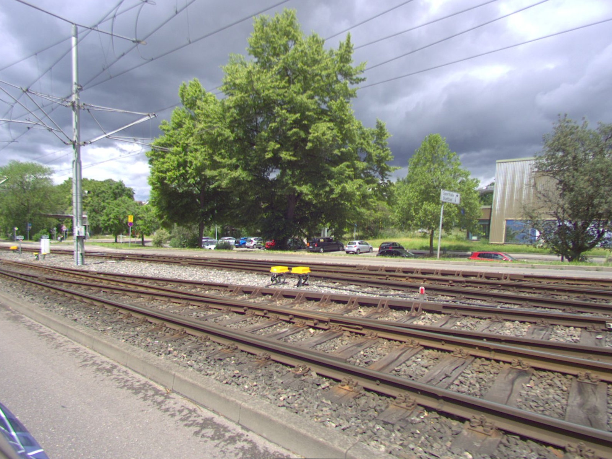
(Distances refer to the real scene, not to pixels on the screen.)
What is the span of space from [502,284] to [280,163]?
1750cm

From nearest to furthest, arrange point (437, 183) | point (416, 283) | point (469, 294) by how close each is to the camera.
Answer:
point (469, 294)
point (416, 283)
point (437, 183)

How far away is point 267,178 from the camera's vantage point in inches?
936

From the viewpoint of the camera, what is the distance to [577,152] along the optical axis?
18.2 m

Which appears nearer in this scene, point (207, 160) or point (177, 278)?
point (177, 278)

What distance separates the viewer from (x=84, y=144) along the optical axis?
17.3 m

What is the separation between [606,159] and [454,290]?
580 inches

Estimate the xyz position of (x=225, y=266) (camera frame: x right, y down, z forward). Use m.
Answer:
(-2.91, 1.31, 13.82)

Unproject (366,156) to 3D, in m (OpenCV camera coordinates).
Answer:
(4.39, -5.12, 27.58)

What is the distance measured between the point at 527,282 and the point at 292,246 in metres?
19.2

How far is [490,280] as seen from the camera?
28.4 feet

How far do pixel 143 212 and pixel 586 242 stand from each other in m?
55.8

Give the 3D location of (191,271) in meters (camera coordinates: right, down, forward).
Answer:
(-4.09, 1.47, 13.66)

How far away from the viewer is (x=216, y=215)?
107 ft

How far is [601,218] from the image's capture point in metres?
18.3

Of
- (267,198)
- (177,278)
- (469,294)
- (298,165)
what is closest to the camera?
(469,294)

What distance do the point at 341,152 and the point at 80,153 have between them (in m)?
14.0

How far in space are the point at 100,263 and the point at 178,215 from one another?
1444cm

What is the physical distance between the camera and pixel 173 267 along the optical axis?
51.0 ft

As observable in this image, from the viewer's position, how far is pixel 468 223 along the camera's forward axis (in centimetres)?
3729

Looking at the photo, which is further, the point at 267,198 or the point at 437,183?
the point at 437,183

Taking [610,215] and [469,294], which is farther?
[610,215]

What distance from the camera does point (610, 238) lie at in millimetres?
18469
